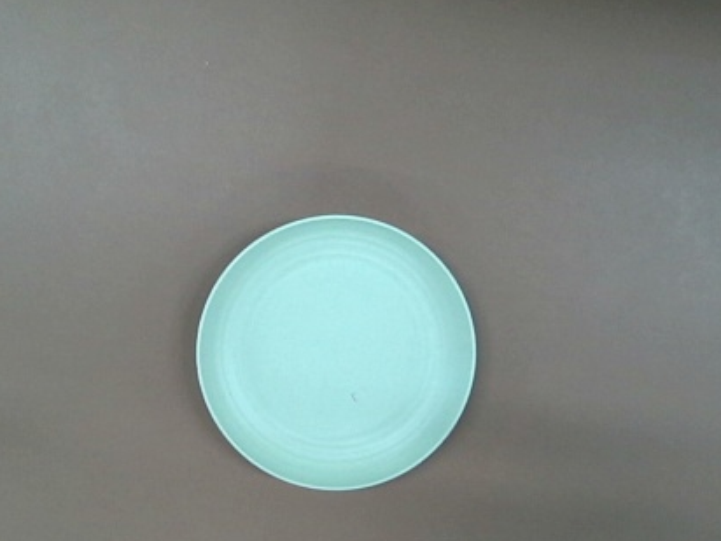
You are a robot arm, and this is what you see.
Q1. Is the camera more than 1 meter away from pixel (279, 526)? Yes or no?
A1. No

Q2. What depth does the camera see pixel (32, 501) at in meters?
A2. Somewhere near 0.558 meters.

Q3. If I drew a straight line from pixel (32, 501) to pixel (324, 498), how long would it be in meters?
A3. They're about 0.258 meters apart.

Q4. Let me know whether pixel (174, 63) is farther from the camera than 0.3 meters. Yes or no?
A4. Yes

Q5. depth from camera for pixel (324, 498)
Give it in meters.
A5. Somewhere near 0.571 meters.

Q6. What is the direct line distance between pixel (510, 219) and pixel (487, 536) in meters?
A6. Looks like 0.272 meters.

